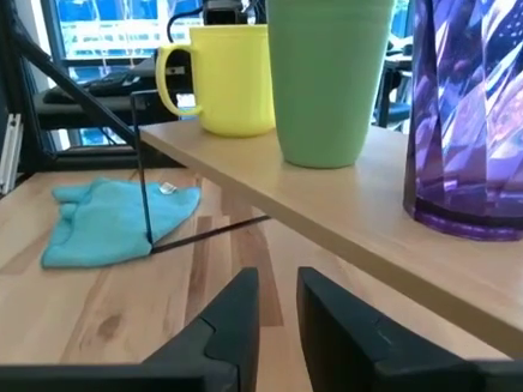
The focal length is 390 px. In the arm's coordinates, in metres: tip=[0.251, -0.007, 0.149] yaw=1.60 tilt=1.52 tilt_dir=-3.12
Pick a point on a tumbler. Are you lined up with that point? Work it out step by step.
Tumbler: pixel (503, 108)
Spot straight below the gripper: below the image
Gap right in the image ≈ 0.087 m
Gap up in the image ≈ 0.056 m
Image right, in the arm's axes = (cos(yaw), sin(yaw)) = (cos(1.60), sin(1.60)) = (-0.029, 1.000)
Image up, in the arm's axes = (-sin(yaw), cos(yaw)) = (-1.000, -0.029)
Move = gap right × image right + gap up × image up = 0.087 × (-0.029, 1.000) + 0.056 × (-1.000, -0.029) = (-0.059, 0.085) m
Goal = tip + move = (0.251, -0.007) + (-0.059, 0.085) = (0.192, 0.078) m
Length of the move = √((-0.059)² + 0.085²) = 0.103 m
Lined up (within 0.02 m)? 0.103 ≥ 0.02, so no
